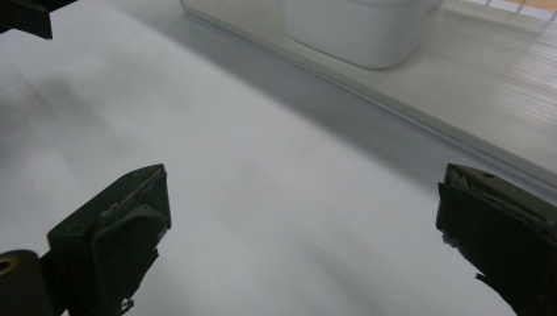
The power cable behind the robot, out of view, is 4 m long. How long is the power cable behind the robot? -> The power cable is 4 m long.
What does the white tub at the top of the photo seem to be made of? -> It looks like it's made of plastic.
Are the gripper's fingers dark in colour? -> Yes, the fingers are dark, close to black.
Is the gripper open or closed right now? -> The gripper is open, with a wide gap between its two fingers.
Which of the container at <357, 29> and pixel <208, 61> is the camera farther from? -> Looking at the container at <357, 29> and pixel <208, 61>, the one further back is pixel <208, 61>.
